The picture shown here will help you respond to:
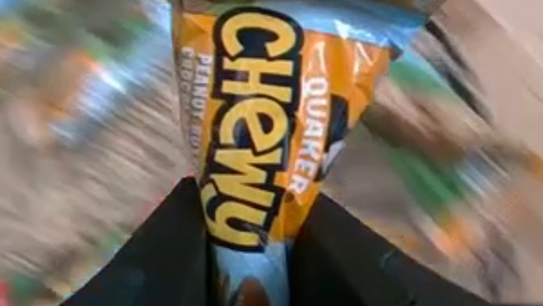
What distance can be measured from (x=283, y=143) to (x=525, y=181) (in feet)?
0.555

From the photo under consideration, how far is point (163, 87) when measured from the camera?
0.862 ft

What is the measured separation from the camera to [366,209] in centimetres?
22.3

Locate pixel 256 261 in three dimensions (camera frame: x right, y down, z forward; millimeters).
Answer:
(-3, 15, 87)

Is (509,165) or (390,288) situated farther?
(509,165)

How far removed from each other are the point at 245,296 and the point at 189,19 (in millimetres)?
43

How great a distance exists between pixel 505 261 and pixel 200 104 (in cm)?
17.4

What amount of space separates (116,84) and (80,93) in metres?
0.020

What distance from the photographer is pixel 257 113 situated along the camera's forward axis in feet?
0.281

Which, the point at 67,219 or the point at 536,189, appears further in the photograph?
the point at 67,219

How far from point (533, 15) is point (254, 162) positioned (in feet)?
0.624

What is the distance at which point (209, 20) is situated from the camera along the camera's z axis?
88 mm

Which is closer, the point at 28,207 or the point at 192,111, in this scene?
the point at 192,111

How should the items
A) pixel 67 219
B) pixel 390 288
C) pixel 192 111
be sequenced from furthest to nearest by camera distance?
pixel 67 219
pixel 192 111
pixel 390 288

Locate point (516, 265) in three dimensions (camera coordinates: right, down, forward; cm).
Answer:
(8.4, 3.9, 22.7)

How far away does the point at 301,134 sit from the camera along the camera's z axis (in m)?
0.087

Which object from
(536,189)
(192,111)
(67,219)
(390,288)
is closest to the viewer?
(390,288)

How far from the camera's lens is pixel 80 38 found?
270 mm

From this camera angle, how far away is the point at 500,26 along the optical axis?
24.0 cm

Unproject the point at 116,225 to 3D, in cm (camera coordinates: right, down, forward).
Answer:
(-7.0, 3.3, 26.2)

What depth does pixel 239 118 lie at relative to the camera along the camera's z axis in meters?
0.085

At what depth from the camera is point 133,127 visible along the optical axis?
10.47 inches
